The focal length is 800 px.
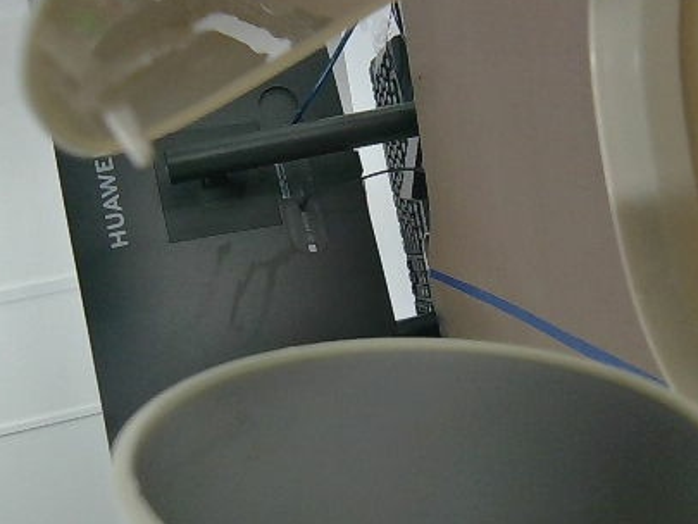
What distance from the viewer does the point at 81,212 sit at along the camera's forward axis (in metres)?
0.830

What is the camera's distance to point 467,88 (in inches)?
24.18

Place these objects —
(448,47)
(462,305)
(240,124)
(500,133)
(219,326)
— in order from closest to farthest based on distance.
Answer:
(500,133) → (448,47) → (462,305) → (219,326) → (240,124)

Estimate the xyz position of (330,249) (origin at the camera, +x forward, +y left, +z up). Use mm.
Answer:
(866, 21, 14)

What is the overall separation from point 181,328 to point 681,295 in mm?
692

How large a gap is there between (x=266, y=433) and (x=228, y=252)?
0.711 m

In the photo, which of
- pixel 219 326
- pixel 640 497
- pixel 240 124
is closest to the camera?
pixel 640 497

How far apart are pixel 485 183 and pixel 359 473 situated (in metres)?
0.493

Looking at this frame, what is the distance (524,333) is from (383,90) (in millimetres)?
621

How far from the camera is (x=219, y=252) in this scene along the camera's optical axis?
2.754 feet

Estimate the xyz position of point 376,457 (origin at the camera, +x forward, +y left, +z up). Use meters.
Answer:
(0.144, -0.005, -0.036)

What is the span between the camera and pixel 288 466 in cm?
14.2

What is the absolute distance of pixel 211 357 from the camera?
0.814 meters

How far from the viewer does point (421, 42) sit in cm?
69.3

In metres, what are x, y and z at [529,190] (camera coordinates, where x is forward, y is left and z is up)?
(0.541, -0.122, 0.048)

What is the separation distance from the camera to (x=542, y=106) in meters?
0.501

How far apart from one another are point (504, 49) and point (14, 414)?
7.940 ft

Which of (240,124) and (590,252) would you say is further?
(240,124)

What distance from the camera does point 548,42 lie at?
1.569ft

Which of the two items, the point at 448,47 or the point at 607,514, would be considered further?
the point at 448,47

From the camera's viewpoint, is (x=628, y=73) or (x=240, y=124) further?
(x=240, y=124)

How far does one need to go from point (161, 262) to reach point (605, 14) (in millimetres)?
708

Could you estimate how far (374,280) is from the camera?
87.0 cm
